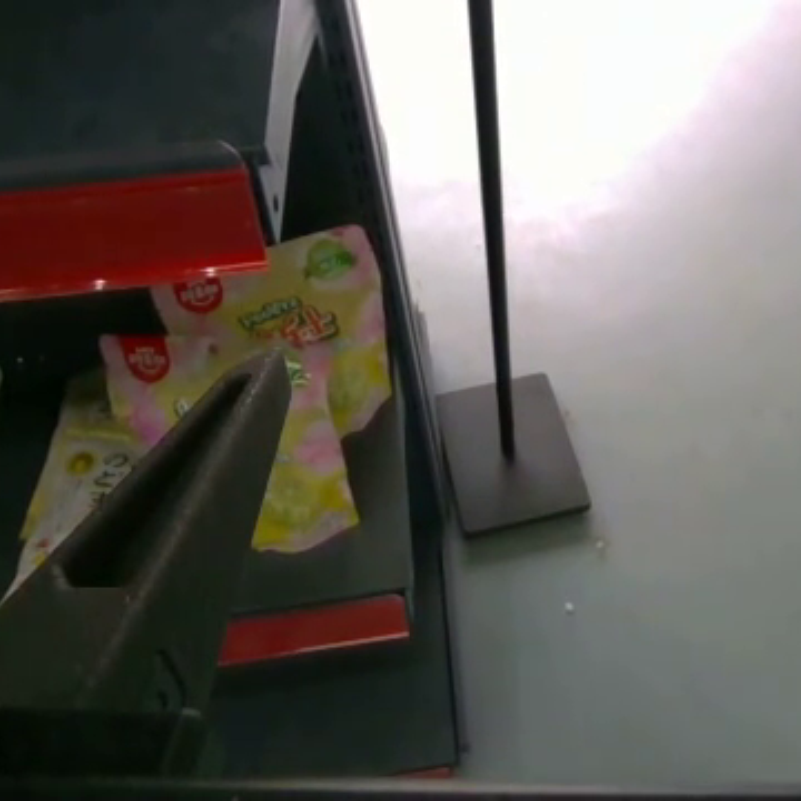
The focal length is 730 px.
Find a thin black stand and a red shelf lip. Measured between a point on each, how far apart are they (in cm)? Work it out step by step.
Thin black stand: pixel (519, 486), depth ≈ 114.2 cm
Red shelf lip: pixel (152, 230), depth ≈ 26.8 cm
Gap in the image plane ≈ 24.6 cm
Depth gap = 114.2 - 26.8 = 87.4 cm
Distance = √(gap in the image plane² + depth gap²) = √(24.6² + 87.4²) = 90.8 cm
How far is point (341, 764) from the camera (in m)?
0.860
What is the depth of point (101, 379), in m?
0.712
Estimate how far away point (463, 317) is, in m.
1.361
